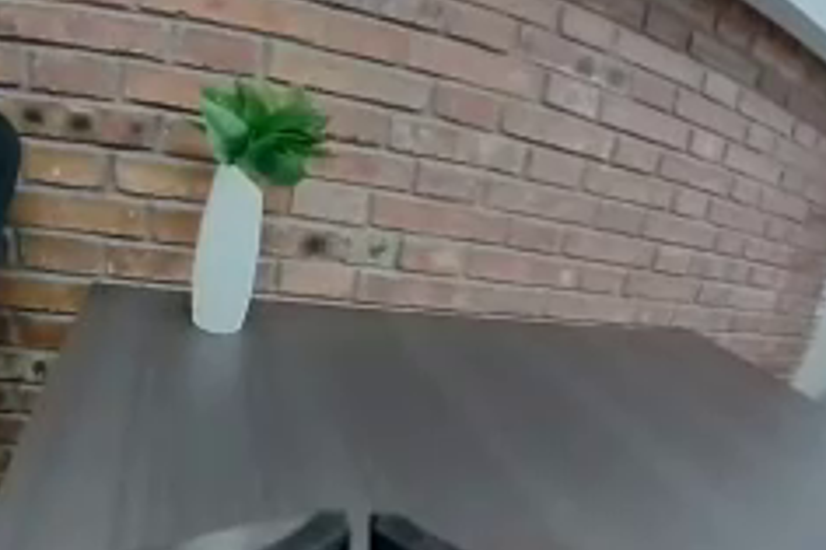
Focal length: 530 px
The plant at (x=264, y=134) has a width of 12.6 cm.
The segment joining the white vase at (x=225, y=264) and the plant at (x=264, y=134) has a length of 15.7 cm.
